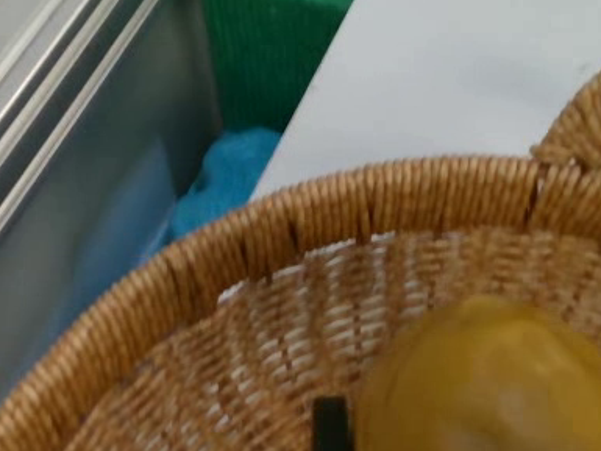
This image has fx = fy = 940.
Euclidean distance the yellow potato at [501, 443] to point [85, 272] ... 0.605m
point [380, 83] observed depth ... 0.407m
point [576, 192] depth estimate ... 0.265m
